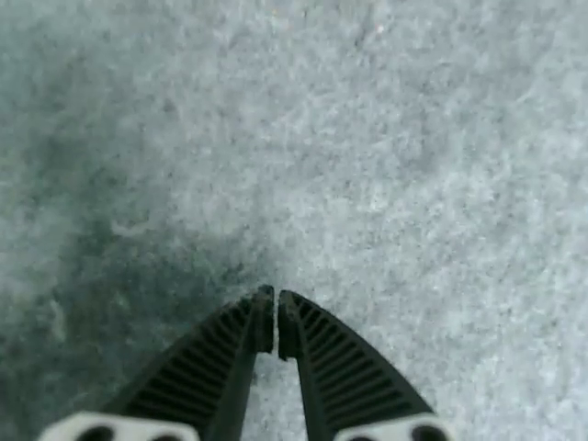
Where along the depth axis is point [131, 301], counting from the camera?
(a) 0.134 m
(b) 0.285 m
a
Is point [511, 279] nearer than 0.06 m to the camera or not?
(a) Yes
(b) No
b
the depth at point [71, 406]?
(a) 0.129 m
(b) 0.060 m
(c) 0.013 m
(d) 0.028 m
a
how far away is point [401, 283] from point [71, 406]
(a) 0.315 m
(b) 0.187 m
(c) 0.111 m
c
